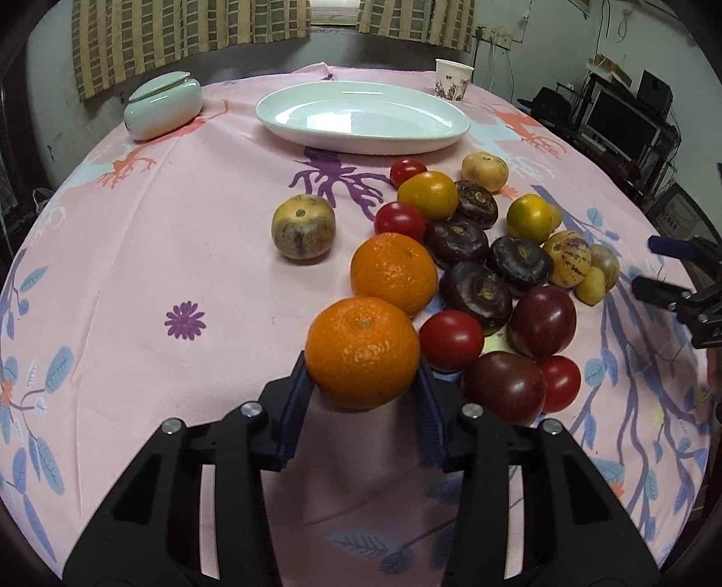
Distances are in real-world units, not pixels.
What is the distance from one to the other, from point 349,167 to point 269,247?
110 mm

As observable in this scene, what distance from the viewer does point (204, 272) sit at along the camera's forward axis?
0.495ft

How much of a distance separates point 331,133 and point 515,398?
21.9cm

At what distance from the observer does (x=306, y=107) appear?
12.34 inches

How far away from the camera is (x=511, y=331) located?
13.5 centimetres

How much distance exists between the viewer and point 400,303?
12.3 cm

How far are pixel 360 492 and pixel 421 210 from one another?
164 millimetres

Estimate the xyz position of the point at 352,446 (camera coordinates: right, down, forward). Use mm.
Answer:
(-4, 67, 103)

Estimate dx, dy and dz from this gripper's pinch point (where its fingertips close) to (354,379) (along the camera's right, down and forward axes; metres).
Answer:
(-0.002, -0.004, -0.042)

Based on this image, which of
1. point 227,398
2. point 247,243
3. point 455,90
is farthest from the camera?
point 455,90

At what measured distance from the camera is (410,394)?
0.12 metres

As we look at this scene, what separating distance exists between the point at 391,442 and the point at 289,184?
0.635ft

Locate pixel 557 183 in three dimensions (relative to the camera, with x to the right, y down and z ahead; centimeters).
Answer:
(25.0, -13.1, 27.0)

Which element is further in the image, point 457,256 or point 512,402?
point 457,256

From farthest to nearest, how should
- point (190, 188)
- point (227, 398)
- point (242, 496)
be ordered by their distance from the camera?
point (190, 188), point (227, 398), point (242, 496)

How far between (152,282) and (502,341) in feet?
0.71

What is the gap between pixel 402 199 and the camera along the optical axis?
0.18m

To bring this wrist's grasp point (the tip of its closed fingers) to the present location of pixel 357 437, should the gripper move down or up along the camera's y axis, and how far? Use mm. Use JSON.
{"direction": "down", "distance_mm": 29}

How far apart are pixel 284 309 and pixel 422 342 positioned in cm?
7.2

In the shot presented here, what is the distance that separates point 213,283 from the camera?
14.7 cm

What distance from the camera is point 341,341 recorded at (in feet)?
0.30

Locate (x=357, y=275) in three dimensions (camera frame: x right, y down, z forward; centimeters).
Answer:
(-0.2, -0.5, 13.0)

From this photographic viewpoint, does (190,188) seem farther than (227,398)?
Yes

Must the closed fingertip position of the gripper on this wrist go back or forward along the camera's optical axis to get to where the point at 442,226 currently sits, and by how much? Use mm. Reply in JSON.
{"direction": "forward", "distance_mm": 35}

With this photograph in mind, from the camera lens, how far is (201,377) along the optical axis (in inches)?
4.46

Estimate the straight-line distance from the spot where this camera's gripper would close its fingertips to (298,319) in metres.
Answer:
0.04

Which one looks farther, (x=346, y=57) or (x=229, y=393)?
(x=346, y=57)
